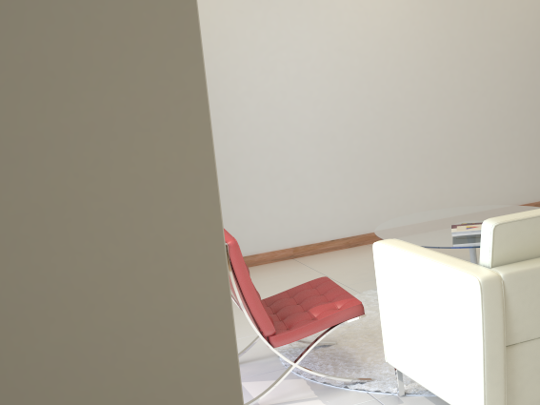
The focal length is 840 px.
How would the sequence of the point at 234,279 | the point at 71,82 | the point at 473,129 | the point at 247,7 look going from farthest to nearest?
the point at 473,129
the point at 247,7
the point at 234,279
the point at 71,82

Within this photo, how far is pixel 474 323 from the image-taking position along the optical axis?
125 inches

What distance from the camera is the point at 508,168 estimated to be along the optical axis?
8.00m

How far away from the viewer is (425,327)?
3.60 metres

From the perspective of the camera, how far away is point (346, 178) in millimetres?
7525

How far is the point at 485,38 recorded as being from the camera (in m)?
7.80

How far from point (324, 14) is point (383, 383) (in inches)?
157

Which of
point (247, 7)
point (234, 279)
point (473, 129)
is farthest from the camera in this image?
point (473, 129)

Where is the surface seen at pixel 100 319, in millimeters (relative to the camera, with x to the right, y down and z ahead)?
(-223, 153, 1166)

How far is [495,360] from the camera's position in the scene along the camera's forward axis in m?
3.18

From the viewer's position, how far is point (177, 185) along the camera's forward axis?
1.18 metres

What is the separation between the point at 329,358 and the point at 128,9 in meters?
3.78

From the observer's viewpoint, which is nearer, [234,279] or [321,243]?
[234,279]

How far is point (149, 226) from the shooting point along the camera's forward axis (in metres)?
1.17

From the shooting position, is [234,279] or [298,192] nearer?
[234,279]

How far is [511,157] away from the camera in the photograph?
801 cm

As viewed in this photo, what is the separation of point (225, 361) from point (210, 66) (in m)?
6.02

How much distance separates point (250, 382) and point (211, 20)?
11.5 feet

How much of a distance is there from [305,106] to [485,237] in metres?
4.29

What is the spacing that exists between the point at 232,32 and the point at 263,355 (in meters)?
3.16

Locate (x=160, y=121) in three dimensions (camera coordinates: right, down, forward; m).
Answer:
(-0.15, -0.11, 1.16)

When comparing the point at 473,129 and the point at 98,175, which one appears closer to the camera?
the point at 98,175

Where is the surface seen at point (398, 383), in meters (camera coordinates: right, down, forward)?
(0.61, 0.85, 4.06)
